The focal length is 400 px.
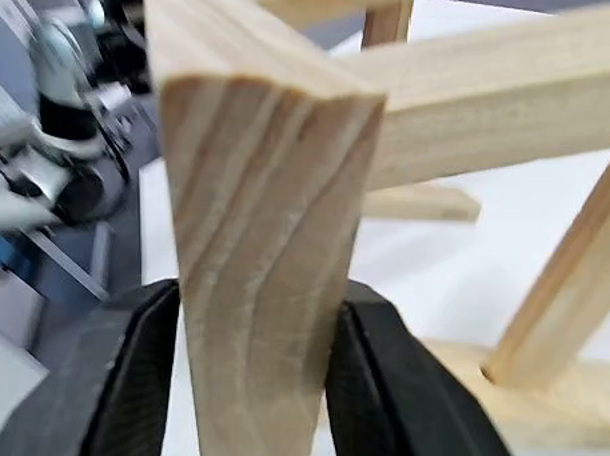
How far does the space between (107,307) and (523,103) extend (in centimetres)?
9.2

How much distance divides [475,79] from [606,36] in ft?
0.113

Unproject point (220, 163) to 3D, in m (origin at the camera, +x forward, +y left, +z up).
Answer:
(0.063, 0.013, 0.010)

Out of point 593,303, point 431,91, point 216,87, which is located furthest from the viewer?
point 593,303

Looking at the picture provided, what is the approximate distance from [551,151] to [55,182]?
1.532 feet

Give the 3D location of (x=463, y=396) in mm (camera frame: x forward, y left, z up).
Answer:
(65, -24, -26)

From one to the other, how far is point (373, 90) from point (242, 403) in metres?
0.069

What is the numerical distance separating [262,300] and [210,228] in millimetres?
18

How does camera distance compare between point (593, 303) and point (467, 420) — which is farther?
point (593, 303)

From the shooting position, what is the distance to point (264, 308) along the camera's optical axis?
0.249 feet

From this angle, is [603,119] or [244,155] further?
[603,119]

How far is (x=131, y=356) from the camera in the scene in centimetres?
6.6

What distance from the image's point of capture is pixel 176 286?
3.59 inches

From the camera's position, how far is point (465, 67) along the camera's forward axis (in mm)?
88

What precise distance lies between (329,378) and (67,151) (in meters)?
0.441

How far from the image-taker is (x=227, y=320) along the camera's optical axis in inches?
2.97

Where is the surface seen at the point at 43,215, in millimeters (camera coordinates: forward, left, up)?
(419, 289, 14)

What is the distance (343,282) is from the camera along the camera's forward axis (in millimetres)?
76

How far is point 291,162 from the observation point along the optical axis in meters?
0.065

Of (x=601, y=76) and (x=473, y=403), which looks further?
(x=601, y=76)

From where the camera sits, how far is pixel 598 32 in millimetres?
96

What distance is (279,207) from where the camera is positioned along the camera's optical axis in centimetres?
6.8

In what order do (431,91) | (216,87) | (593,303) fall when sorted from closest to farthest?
1. (216,87)
2. (431,91)
3. (593,303)
